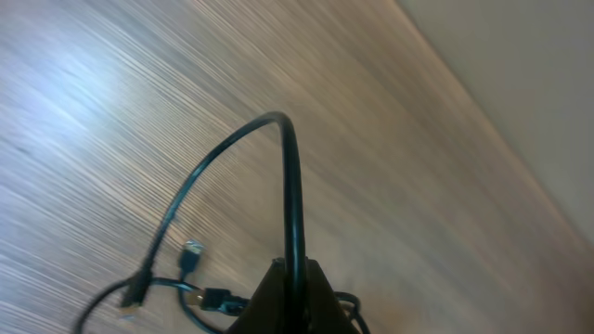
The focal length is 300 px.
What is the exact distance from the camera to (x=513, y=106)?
40.4cm

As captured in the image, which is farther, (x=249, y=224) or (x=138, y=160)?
(x=249, y=224)

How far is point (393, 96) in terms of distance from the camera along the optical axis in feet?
1.228

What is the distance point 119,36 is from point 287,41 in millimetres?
159

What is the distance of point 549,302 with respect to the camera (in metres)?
0.488

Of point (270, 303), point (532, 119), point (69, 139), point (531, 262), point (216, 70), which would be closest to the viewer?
point (270, 303)

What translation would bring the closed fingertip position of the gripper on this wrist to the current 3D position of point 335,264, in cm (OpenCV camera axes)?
(4.3, 7.4, 24.0)

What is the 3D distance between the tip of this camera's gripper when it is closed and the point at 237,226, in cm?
20.9

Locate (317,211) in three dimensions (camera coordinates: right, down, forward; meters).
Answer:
(0.022, 0.047, 0.329)

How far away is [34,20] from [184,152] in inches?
5.98

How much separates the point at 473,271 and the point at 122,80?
486mm

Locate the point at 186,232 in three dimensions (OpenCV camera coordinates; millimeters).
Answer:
(-103, 59, 276)

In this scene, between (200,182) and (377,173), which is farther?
(377,173)

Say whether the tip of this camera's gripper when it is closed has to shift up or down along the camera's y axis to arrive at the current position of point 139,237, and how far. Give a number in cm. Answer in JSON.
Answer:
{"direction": "down", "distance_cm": 2.7}

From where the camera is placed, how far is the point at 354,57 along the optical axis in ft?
1.161

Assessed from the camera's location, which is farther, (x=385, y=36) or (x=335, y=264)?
(x=385, y=36)

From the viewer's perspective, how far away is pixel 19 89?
0.232 meters

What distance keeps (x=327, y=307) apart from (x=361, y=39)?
35.5cm

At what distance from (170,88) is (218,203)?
115mm

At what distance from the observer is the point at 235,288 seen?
0.956 ft

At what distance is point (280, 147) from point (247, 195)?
0.196ft

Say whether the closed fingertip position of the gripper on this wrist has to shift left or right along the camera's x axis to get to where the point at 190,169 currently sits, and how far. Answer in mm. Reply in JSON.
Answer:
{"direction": "left", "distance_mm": 99}

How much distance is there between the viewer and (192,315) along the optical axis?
27.5cm

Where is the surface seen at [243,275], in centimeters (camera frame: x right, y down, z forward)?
(-5.3, 10.5, 29.5)

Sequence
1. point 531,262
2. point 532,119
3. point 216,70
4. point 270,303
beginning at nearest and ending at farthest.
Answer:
point 270,303 < point 216,70 < point 532,119 < point 531,262

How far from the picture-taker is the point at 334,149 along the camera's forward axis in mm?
340

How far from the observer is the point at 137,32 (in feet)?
0.872
